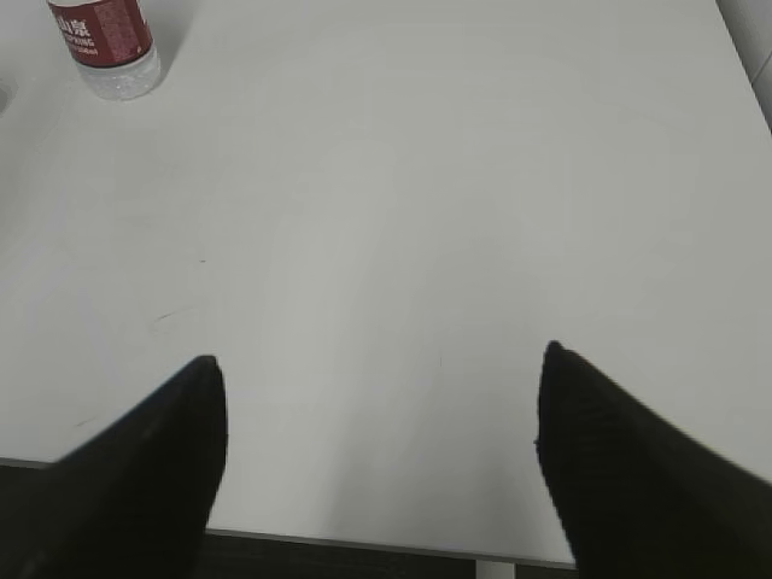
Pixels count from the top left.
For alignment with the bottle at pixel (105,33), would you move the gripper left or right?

left

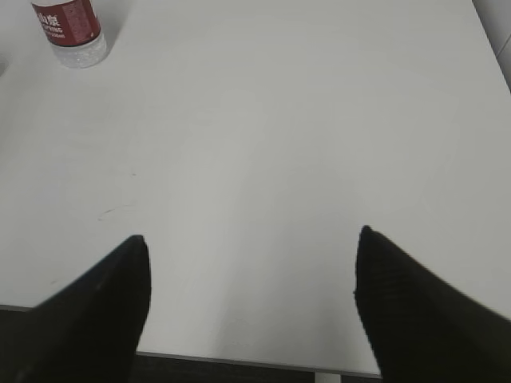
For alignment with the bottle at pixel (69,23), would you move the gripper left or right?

left

